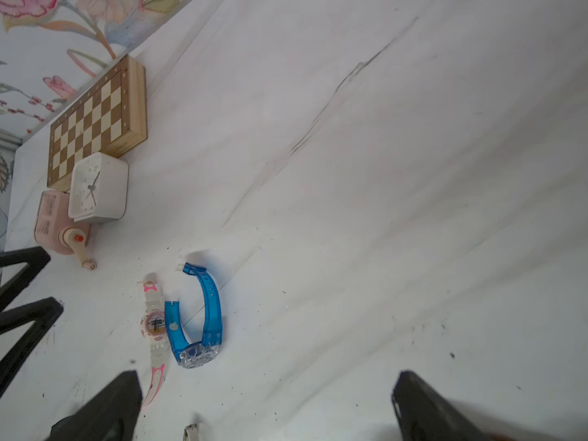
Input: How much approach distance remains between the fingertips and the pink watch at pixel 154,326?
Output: Estimated 17 cm.
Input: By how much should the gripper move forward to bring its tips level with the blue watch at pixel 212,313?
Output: Around 15 cm to go.
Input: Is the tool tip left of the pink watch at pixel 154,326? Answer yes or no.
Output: No.
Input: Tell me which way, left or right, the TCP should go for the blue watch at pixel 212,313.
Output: Should be left.
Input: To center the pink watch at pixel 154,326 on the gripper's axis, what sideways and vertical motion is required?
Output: Shift 13 cm left and 13 cm down.
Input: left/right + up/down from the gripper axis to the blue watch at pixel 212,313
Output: Move 5 cm left and 10 cm down.
